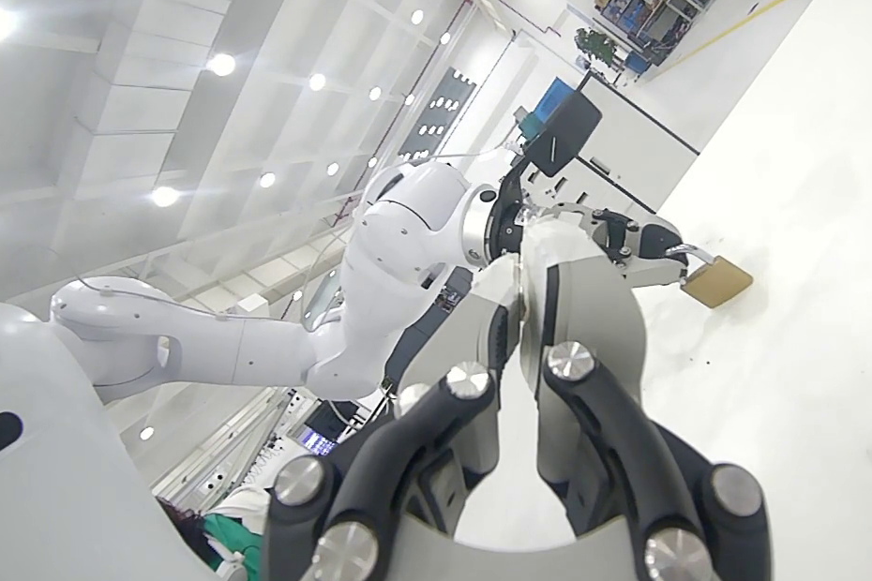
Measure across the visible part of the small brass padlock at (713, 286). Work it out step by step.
Physical size ≈ 4.0 cm
Endpoints: (699, 301), (735, 265)
Size in pixels = sqrt((735 - 699)^2 + (301 - 265)^2) = 51 px
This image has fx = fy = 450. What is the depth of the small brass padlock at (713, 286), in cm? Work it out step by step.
Distance from the camera = focal length * physical size / size in pixels = 450 * 4.0 / 51 = 35.3 cm
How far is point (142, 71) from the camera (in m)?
3.234
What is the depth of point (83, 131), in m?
3.117
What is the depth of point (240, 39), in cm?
389.7
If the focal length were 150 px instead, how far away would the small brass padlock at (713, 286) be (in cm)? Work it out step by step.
Distance from the camera = focal length * physical size / size in pixels = 150 * 4.0 / 51 = 11.8 cm
